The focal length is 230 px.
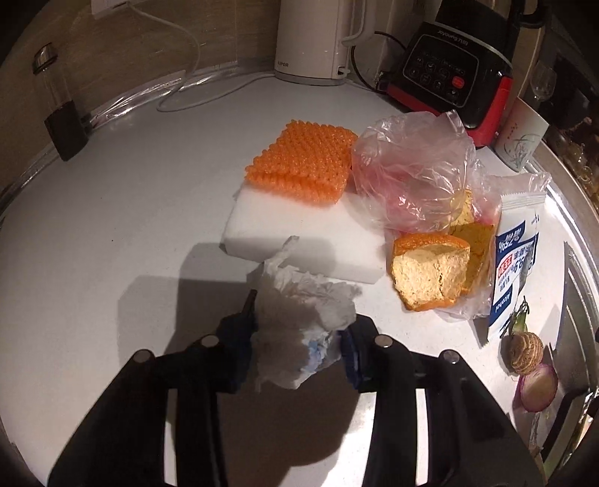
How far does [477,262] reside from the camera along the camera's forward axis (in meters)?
0.12

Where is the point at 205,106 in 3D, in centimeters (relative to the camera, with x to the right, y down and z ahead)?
(-13.5, -20.6, 28.3)

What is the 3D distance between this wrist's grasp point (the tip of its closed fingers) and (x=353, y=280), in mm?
42

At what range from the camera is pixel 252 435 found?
0.298 feet

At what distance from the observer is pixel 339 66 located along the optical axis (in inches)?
12.58

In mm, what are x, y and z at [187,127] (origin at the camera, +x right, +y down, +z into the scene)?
(-138, -149, 245)

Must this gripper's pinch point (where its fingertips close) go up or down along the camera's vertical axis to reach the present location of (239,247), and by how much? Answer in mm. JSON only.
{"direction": "up", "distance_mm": 33}

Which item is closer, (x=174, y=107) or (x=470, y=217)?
(x=470, y=217)

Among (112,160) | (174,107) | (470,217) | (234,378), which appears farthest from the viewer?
(174,107)

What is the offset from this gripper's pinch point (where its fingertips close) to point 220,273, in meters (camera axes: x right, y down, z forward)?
(-0.048, -0.016, 0.013)

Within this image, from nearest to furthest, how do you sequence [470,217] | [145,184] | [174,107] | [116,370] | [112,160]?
[116,370]
[470,217]
[145,184]
[112,160]
[174,107]

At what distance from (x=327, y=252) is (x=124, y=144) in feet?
1.01

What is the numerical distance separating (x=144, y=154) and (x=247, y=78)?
0.28 meters

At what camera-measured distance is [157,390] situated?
0.06 meters

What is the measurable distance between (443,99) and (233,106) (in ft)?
1.04

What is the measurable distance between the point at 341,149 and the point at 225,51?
0.39 meters

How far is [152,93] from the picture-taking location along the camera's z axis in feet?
0.99

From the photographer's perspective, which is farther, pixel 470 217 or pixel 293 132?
pixel 293 132

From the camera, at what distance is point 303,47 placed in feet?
0.95

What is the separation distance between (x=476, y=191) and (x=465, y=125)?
0.20m

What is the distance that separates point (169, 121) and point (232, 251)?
25.0 cm

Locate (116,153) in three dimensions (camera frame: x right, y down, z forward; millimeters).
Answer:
(-236, -120, 219)

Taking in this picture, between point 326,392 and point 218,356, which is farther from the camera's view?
point 326,392

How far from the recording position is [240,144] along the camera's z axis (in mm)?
224

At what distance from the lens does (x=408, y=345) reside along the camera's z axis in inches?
4.82

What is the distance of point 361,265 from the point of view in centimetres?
13.6

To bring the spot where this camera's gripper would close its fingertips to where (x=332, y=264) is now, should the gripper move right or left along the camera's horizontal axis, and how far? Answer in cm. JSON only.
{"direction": "right", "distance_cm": 2.3}
